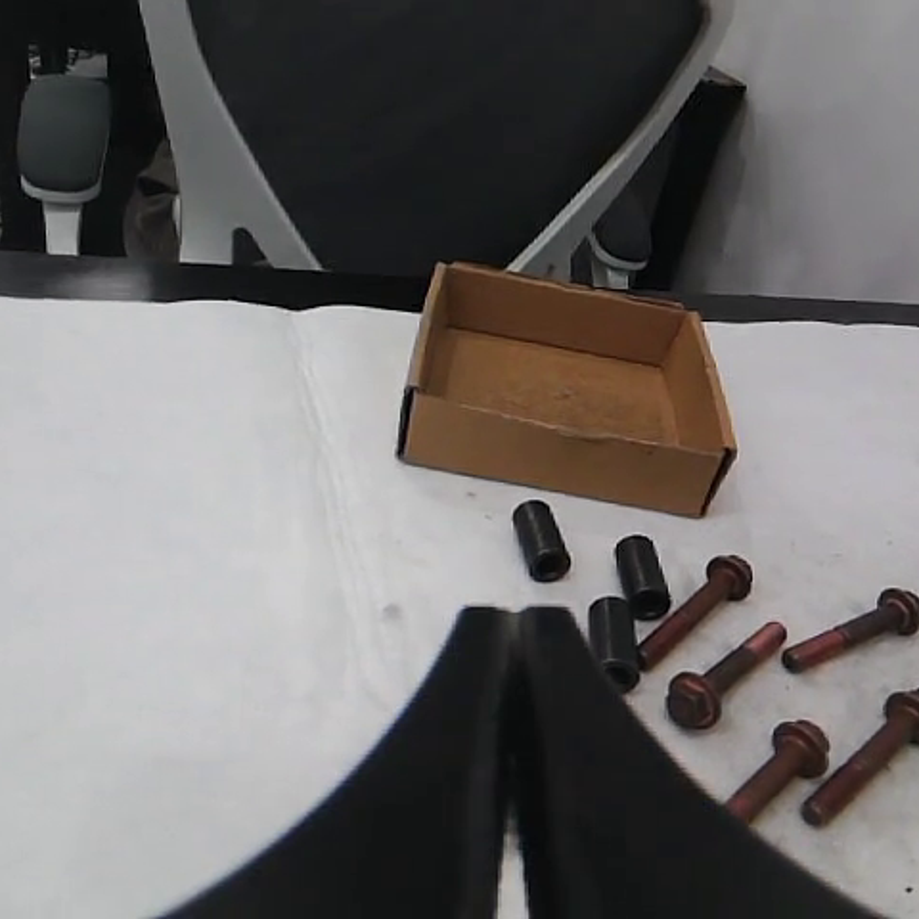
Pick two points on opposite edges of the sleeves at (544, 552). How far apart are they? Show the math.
Actual span ≈ 3.7 cm
Opposite edges: (524, 502), (555, 580)
Span in the image = √((555 − 524)² + (580 − 502)²) = 84 px
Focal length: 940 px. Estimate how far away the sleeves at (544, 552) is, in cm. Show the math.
Depth = focal length × actual span / span in the image = 940 × 3.7 / 84 = 41.4 cm
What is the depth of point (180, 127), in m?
0.769
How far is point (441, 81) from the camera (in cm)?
76.4
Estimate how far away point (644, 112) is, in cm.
84.8
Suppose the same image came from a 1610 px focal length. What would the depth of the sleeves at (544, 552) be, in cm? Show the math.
Depth = focal length × actual span / span in the image = 1610 × 3.7 / 84 = 70.9 cm
